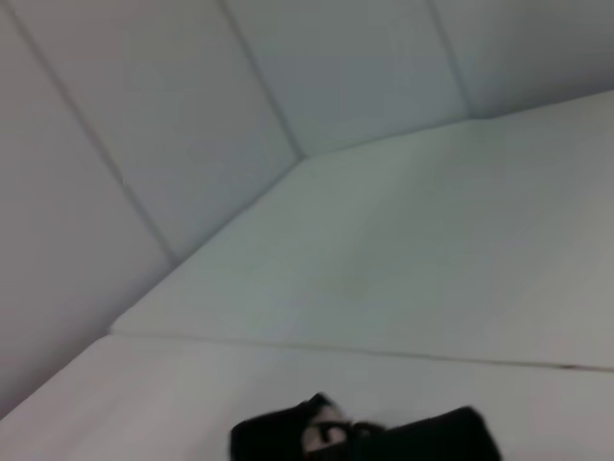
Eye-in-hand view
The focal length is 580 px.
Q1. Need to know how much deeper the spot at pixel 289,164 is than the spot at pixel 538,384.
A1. 0.818 metres.

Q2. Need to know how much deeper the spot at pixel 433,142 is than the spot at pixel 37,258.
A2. 0.132 metres.

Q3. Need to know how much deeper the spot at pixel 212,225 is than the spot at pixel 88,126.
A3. 0.163 metres.

